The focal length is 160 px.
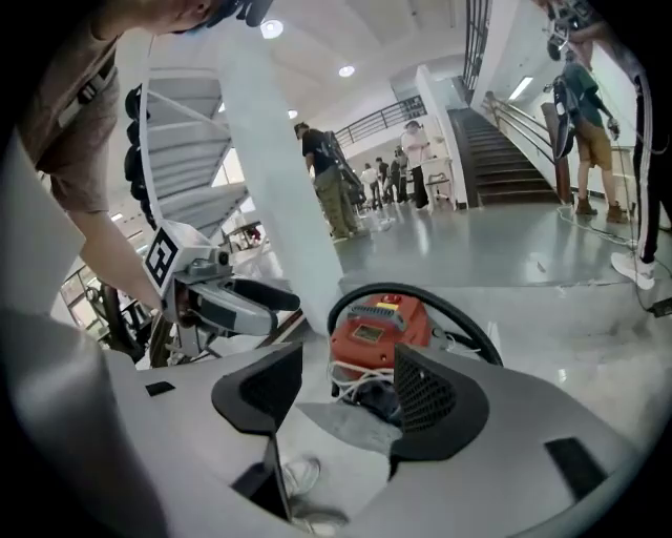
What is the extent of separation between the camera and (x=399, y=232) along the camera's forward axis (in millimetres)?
1536

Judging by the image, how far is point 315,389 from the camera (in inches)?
24.90

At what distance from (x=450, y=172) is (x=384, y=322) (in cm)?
234.9

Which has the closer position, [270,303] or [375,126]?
[270,303]

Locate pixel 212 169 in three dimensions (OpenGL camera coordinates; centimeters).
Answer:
(-111.0, 83.9, -97.6)

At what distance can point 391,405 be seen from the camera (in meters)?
0.222

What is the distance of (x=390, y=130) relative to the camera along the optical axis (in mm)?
4356

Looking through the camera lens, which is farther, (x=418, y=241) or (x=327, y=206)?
(x=327, y=206)

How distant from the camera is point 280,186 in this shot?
2.144ft

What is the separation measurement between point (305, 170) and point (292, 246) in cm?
39.7

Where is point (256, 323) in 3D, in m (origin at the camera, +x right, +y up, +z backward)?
(-0.081, -0.050, -0.132)

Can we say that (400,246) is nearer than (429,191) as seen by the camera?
Yes

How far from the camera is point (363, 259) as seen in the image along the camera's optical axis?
45.18 inches

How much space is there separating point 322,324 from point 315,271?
0.345 meters

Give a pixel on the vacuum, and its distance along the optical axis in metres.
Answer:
(378,330), 0.315 metres

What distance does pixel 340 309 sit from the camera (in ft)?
1.948

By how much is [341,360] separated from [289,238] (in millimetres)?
612

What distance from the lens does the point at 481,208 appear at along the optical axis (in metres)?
1.502
